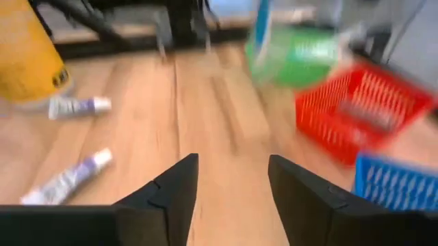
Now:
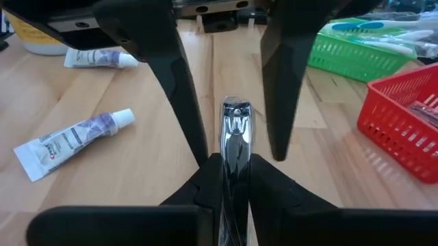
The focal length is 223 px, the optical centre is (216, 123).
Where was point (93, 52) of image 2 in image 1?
[71, 101]
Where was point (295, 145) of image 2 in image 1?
[246, 155]
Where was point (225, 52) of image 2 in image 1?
[186, 79]
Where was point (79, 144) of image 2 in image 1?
[70, 188]
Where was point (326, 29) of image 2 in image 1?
[268, 45]
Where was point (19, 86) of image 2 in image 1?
[13, 144]
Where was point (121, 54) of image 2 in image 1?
[95, 100]
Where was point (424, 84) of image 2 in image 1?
[348, 83]
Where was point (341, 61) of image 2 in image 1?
[283, 72]
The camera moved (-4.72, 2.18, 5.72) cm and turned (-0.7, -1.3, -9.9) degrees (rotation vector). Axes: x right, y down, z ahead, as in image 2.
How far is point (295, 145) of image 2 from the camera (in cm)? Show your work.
Same point in image 1: (246, 155)
Lens distortion: small
With the camera's turn undone = (246, 155) rotated by (0.7, 1.3, 9.9) degrees = (245, 157)
Disparity in x = 245 - 295 = -50 px
Pixels from centre = 245 - 216 = 29 px
Depth = (focal length * move right - pixels from centre * move ahead) / disparity = (223 * (-4.72) - 29 * 5.72) / (-50) = (-1052.56 - 165.88) / (-50) = -1218.44 / (-50) = 24.4 cm
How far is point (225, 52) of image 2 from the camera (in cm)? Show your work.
Same point in image 1: (186, 79)
Lens distortion: small
With the camera's turn undone = (186, 79) rotated by (0.7, 1.3, 9.9) degrees = (199, 72)
Disparity in x = 199 - 225 = -26 px
Pixels from centre = 199 - 216 = -17 px
Depth = (focal length * move right - pixels from centre * move ahead) / disparity = (223 * (-4.72) - (-17) * 5.72) / (-26) = (-1052.56 - (-97.24)) / (-26) = -955.32 / (-26) = 36.7 cm
